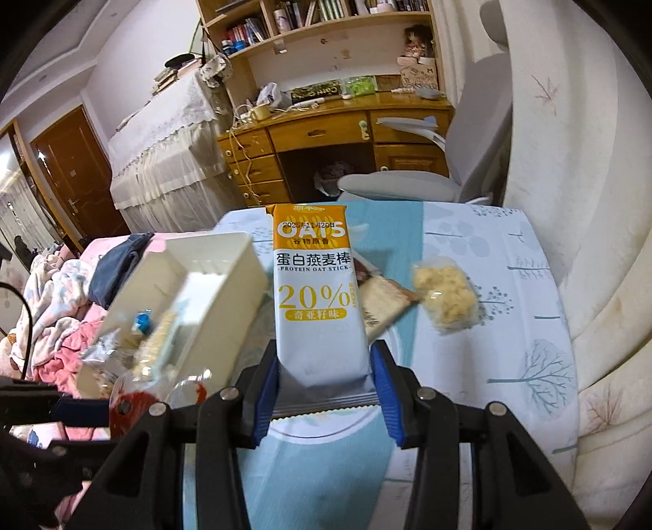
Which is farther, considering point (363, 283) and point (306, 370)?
point (363, 283)

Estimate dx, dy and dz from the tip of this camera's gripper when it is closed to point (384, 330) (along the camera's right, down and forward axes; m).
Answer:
(0.065, 0.019, 0.148)

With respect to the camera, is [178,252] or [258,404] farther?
[178,252]

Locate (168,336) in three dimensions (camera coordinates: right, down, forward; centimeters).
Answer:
(-20.6, 7.1, 27.1)

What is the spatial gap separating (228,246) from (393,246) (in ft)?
0.796

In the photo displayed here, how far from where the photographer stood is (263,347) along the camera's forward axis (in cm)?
29.7

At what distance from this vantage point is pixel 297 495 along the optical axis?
0.175 m

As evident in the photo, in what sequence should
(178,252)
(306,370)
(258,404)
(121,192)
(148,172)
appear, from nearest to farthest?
(258,404), (306,370), (178,252), (148,172), (121,192)

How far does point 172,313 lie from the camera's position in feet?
0.961

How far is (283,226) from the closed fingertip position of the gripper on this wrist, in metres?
0.072

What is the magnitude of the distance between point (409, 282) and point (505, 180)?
441 millimetres

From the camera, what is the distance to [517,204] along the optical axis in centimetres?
35.7

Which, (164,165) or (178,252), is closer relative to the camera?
(178,252)

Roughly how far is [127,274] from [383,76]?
160.6cm

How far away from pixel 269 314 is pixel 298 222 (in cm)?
21.3

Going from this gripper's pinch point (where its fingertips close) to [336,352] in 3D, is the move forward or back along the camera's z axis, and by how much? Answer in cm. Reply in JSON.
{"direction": "back", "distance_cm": 2.0}

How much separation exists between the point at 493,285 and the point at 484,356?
0.336 feet

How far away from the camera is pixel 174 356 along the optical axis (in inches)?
12.41

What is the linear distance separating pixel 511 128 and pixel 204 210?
1.599m

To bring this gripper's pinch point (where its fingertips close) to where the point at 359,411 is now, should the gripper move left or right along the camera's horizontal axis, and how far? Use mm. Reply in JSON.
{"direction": "right", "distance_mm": 31}

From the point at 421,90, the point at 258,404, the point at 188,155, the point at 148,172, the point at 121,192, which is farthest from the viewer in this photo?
the point at 121,192

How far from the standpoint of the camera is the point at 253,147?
110.6 cm

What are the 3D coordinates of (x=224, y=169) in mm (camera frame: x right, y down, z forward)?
(-620, -672, 1315)

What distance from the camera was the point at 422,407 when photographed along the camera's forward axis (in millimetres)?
72

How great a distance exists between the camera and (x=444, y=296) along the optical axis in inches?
9.95

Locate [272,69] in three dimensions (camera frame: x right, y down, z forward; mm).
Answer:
(-349, -1344, 1140)

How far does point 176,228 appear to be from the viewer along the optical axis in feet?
5.248
